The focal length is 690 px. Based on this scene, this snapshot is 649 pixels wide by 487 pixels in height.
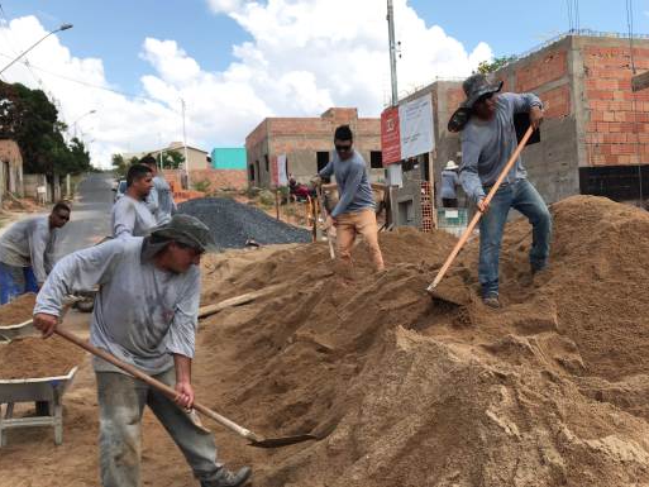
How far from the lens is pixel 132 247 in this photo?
10.7 feet

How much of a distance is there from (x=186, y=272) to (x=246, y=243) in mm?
13714

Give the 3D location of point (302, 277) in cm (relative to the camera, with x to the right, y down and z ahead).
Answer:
(-26, 42, 851)

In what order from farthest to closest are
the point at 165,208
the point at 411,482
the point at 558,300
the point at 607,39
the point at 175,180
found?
the point at 175,180 > the point at 607,39 > the point at 165,208 > the point at 558,300 > the point at 411,482

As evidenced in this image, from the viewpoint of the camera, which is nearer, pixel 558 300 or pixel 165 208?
pixel 558 300

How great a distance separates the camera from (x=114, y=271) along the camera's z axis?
3254 millimetres

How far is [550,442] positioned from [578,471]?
0.16 m

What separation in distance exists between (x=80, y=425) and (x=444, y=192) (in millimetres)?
3098

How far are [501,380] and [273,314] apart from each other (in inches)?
196

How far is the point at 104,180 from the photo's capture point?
67.0 meters

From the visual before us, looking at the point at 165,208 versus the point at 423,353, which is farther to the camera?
the point at 165,208

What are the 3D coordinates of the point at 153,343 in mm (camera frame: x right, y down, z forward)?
(-811, 476, 3357)

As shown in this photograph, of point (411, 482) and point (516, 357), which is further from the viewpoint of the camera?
point (516, 357)

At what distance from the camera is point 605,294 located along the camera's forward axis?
4196 mm

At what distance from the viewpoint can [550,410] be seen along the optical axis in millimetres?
2593

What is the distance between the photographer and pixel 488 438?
2547 mm

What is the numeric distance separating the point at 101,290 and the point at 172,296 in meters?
0.33

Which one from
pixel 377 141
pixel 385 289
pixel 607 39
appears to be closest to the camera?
pixel 385 289

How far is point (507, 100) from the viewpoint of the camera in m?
4.81

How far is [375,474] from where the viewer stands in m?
2.76

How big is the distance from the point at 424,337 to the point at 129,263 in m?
1.54

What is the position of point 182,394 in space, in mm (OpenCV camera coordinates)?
(-654, 697, 3258)

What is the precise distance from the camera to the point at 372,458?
283 cm
